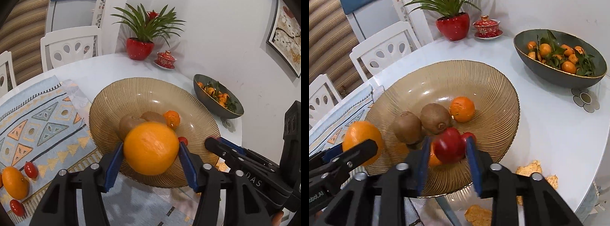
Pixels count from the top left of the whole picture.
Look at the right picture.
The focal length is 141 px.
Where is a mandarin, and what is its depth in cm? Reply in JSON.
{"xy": [462, 109], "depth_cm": 23.8}
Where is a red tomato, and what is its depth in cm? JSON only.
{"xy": [448, 148], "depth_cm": 17.7}
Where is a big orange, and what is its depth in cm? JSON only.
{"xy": [360, 135], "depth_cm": 12.8}
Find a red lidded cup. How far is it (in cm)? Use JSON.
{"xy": [486, 26], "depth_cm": 44.8}
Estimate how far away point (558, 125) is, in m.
0.193
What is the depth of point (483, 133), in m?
0.224
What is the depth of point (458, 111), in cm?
23.9
